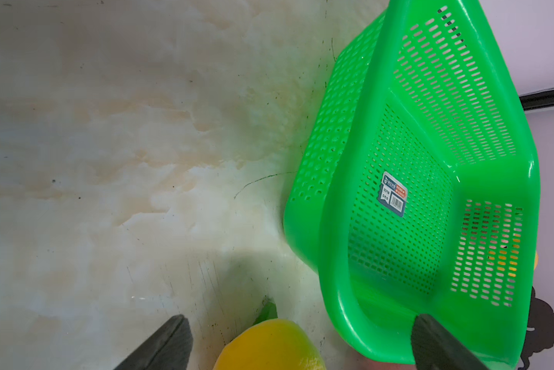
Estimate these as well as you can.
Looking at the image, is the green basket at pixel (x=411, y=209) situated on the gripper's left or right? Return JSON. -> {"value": "right"}
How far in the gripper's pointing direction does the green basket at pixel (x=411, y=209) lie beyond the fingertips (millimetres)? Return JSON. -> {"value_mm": 217}
